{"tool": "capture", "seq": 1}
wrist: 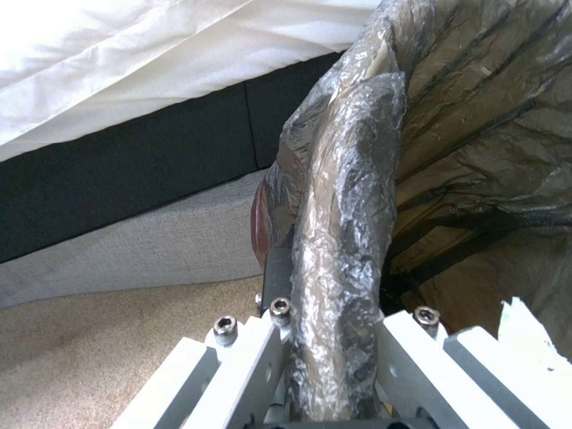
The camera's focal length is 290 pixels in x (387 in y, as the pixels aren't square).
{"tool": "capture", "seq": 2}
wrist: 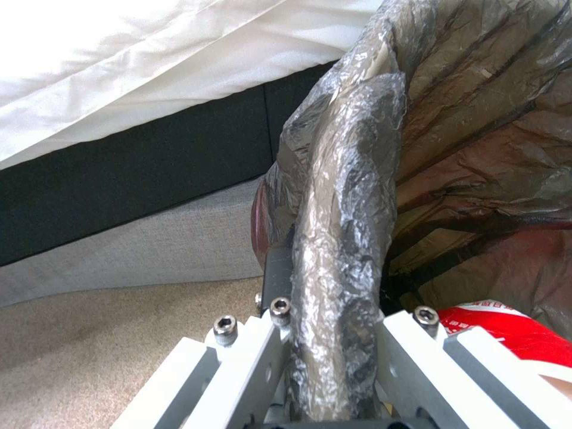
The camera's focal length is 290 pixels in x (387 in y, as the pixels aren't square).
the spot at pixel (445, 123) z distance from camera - 0.184 m
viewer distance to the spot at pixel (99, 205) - 0.455 m
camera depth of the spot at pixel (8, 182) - 0.401 m
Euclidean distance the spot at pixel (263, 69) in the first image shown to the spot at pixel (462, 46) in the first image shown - 0.264 m
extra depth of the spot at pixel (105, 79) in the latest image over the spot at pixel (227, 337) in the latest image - 0.212 m
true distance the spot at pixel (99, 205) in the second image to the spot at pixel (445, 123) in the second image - 0.483 m
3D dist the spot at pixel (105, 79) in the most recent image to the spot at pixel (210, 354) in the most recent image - 0.310 m
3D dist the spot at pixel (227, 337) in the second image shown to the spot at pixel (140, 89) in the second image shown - 0.313 m
